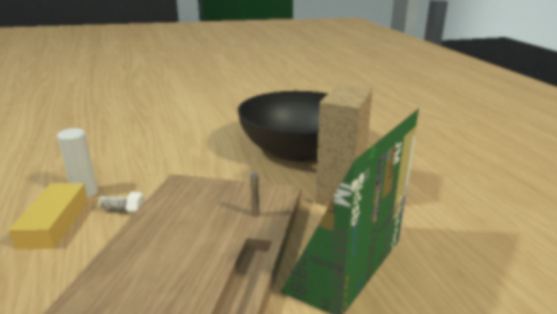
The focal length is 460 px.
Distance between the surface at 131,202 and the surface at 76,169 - 57 mm
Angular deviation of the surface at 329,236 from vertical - 0 degrees
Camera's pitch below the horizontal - 25 degrees
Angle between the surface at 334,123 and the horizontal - 90 degrees
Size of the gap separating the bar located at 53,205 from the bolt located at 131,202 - 17 mm
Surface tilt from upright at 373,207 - 0 degrees
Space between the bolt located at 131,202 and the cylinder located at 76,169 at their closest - 24 mm
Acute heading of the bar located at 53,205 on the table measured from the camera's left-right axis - 90 degrees
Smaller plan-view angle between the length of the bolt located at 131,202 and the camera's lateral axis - 7 degrees
